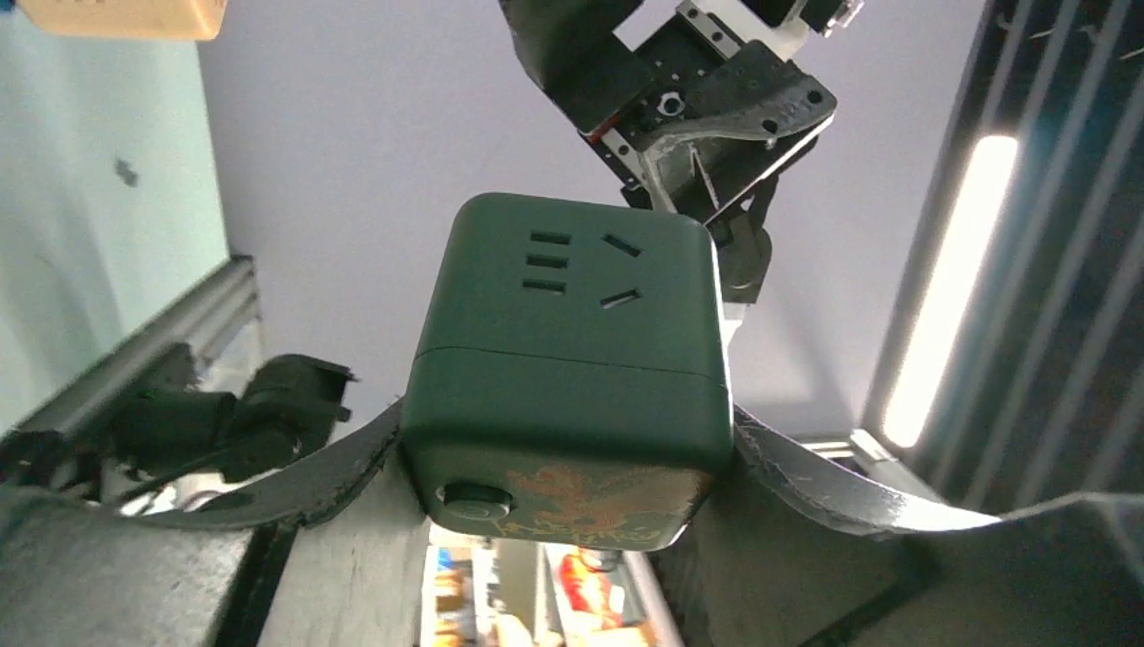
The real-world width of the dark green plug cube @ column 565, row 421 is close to 5.4 centimetres.
